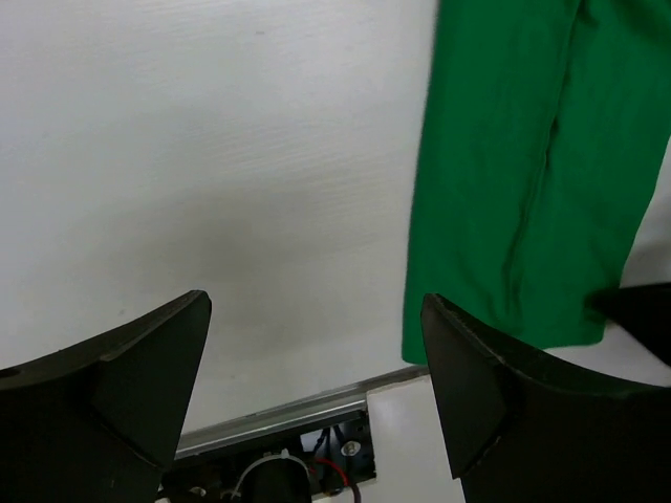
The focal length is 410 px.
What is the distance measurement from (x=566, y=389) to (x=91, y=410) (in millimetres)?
84

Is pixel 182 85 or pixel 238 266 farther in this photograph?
pixel 238 266

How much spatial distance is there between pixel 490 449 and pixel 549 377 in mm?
24

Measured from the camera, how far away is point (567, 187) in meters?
0.331

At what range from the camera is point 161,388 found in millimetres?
110

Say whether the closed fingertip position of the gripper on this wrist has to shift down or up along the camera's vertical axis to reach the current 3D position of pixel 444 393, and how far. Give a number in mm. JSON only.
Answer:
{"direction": "down", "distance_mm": 24}

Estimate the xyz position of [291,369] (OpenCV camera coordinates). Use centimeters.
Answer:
(-3.1, 9.9, 35.7)

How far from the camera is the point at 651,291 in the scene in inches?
13.46

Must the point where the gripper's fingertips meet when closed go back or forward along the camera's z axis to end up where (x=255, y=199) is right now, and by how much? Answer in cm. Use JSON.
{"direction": "forward", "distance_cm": 13.9}

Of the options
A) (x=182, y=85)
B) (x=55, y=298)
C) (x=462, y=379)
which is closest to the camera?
(x=462, y=379)

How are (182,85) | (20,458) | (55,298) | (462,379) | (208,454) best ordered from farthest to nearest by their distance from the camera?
(208,454) → (55,298) → (182,85) → (462,379) → (20,458)

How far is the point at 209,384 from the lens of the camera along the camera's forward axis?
34.7 cm

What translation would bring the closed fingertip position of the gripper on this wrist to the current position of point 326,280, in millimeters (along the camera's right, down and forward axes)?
(5, 3, 178)

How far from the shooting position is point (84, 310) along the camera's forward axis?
0.298m

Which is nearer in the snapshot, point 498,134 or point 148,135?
point 148,135

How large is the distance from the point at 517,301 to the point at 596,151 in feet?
0.456

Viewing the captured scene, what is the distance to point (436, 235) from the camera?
32.7 centimetres

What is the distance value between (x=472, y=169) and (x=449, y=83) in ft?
0.216

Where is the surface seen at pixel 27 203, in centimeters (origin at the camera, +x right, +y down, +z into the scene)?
(-19.3, -3.3, 26.2)

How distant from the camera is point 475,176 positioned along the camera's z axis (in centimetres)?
31.2

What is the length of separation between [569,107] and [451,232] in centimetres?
12.5

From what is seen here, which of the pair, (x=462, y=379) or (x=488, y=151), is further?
(x=488, y=151)

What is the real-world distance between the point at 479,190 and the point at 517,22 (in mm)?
114

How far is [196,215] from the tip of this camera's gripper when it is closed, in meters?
0.167

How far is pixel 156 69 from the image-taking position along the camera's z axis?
0.244 m

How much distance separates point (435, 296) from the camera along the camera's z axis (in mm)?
138

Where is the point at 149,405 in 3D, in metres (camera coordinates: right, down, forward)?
(-0.045, 0.038, 0.103)
